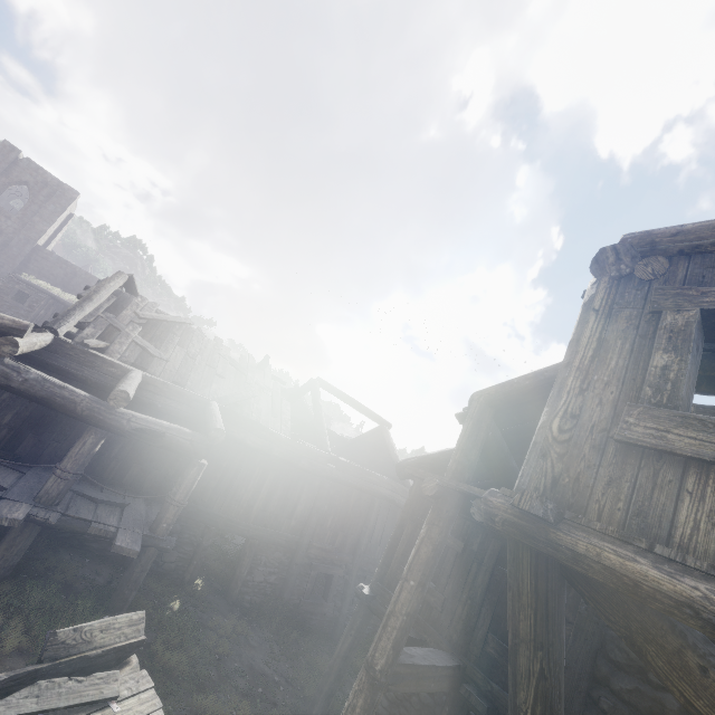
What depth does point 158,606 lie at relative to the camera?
29.3 feet

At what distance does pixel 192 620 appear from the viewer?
27.9 feet

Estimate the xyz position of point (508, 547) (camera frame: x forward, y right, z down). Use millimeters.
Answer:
(3016, 1277, 1607)

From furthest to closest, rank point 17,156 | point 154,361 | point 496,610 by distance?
point 17,156, point 154,361, point 496,610

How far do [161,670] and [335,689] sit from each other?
12.3ft

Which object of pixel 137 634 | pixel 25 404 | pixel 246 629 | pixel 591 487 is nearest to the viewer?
pixel 591 487

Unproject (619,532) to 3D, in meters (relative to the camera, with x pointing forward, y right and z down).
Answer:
(2.37, 1.74, 1.16)

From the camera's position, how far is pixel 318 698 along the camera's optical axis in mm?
7938

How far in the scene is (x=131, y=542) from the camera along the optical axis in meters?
7.42

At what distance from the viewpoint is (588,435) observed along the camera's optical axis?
292cm

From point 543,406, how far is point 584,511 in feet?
14.4

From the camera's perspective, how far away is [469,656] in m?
6.65

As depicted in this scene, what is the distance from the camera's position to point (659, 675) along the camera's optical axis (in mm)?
2398

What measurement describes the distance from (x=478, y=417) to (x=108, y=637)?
256 inches

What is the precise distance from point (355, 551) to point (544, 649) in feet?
37.9

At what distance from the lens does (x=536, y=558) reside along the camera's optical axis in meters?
2.83

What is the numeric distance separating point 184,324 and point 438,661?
1347 cm

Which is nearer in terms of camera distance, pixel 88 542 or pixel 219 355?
pixel 88 542

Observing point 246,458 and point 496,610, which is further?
point 246,458

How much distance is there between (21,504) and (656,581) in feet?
31.6

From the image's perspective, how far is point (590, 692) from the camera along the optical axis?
11.9 feet

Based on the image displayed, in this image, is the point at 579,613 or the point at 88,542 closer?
the point at 579,613

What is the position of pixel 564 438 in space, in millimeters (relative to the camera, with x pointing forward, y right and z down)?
(2990, 1733, 677)
